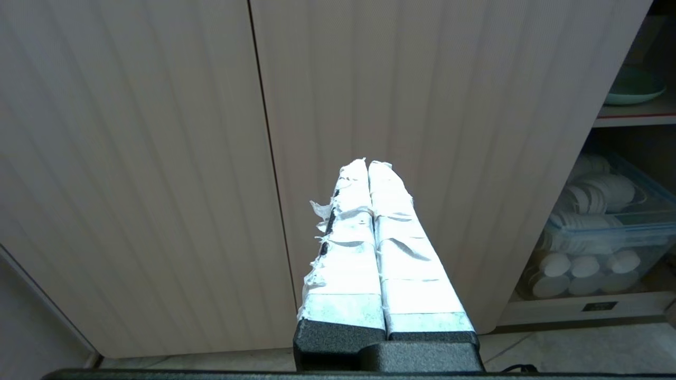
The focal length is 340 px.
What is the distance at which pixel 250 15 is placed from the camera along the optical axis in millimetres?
332

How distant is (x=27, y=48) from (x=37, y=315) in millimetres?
527

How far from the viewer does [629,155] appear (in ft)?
2.71

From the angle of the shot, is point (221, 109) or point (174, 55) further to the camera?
point (221, 109)

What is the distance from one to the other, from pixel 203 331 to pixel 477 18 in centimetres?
69.5

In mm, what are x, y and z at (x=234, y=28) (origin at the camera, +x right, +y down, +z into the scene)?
(-102, -165, 338)

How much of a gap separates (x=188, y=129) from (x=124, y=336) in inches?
20.59

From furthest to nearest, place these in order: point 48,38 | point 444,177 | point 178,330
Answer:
point 178,330, point 444,177, point 48,38

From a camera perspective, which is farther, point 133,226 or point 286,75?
point 133,226

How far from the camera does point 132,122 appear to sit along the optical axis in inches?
15.48

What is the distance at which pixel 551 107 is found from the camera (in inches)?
16.47

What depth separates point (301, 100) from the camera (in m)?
0.39

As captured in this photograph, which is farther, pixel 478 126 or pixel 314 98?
pixel 478 126

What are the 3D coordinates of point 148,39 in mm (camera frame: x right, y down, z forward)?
(-189, -156, 340)

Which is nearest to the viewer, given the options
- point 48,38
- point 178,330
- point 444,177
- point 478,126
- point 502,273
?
point 48,38

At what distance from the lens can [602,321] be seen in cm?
80.5

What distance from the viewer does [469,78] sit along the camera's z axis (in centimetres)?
38.9

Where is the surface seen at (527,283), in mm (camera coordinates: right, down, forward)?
(433, 200, 779)

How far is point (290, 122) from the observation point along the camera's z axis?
406 mm

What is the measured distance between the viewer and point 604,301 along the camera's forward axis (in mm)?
735

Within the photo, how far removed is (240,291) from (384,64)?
444 millimetres

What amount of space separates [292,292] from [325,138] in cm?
31.1

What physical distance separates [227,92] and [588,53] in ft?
1.32
